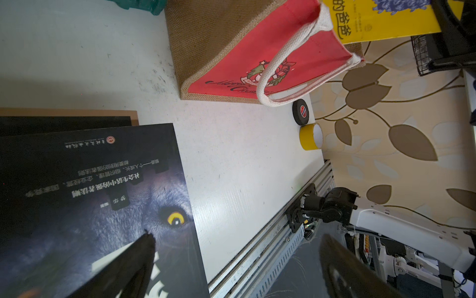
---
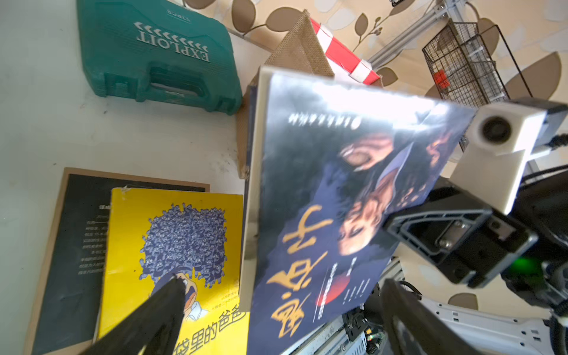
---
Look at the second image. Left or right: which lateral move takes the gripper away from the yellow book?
right
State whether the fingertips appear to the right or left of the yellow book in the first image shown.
left
